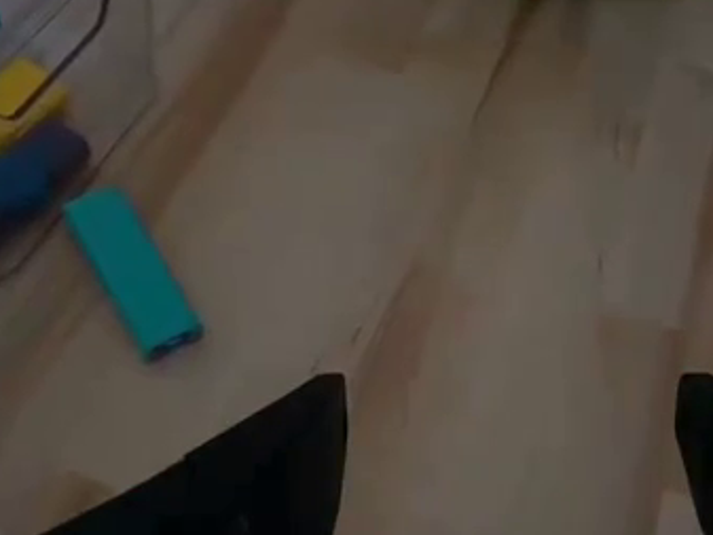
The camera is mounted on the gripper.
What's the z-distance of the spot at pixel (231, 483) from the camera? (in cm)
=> Estimated at 7.1 cm.
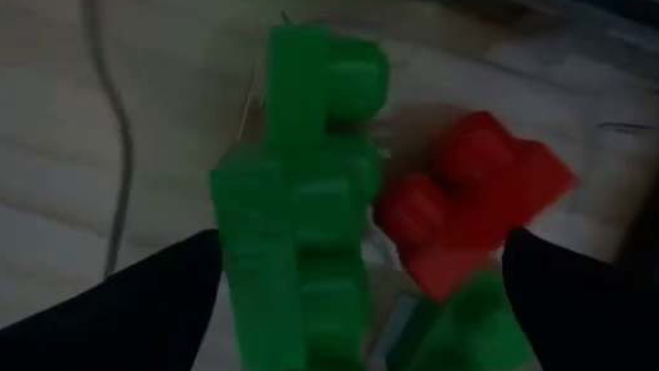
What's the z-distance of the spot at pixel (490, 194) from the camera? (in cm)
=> Estimated at 13.5 cm.
